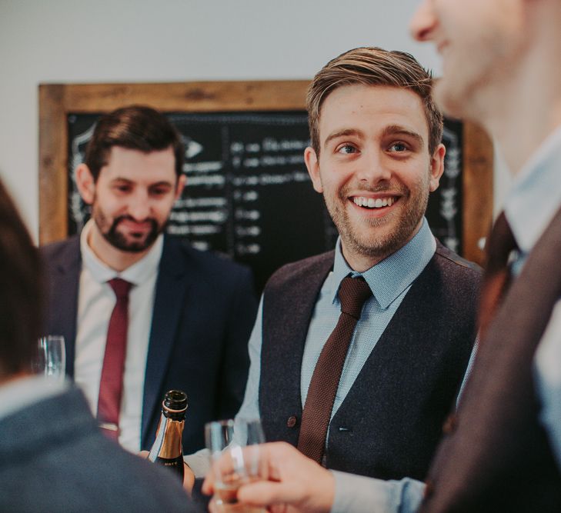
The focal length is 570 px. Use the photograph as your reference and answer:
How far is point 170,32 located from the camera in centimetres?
264

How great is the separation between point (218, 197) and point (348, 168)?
1.31 meters

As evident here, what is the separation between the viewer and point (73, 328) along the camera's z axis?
7.02 feet

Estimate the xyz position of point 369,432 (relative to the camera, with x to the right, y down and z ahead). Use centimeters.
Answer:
(19, 38, 124)

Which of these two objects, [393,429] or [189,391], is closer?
[393,429]

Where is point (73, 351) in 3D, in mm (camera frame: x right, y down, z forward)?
(-773, 356, 2131)

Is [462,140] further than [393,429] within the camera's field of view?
Yes

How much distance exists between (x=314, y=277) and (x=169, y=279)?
79 cm

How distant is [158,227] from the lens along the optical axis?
2.24m

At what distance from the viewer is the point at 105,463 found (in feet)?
1.89

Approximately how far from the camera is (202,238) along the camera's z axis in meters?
2.67

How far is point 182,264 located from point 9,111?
4.02 ft

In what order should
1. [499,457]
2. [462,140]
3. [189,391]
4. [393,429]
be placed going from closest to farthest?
[499,457] → [393,429] → [189,391] → [462,140]

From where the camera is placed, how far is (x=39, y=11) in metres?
2.69

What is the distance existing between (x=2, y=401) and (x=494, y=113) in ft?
2.31

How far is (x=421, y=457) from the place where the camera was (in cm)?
121

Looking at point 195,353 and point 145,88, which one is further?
point 145,88

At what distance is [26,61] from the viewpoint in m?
2.69

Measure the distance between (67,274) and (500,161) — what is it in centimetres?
191

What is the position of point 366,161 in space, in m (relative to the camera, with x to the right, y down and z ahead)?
(0.21, -0.23, 1.39)

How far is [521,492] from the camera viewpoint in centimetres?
61

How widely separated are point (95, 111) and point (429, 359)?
202 centimetres

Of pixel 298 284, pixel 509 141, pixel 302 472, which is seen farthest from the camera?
pixel 298 284
